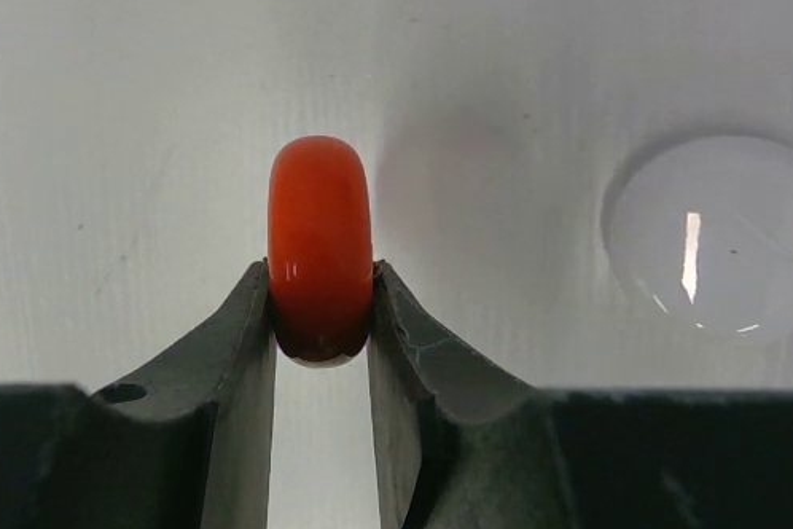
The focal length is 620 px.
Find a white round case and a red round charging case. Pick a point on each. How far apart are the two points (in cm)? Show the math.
White round case: pixel (723, 233), depth ≈ 13.9 cm
Red round charging case: pixel (320, 239), depth ≈ 11.3 cm
Difference across the image ≈ 9.0 cm
Depth difference = 13.9 - 11.3 = 2.6 cm
Distance = √(difference across the image² + depth difference²) = √(9.0² + 2.6²) = 9.4 cm
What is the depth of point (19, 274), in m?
0.238
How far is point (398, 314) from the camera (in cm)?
10.9
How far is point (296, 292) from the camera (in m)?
0.112
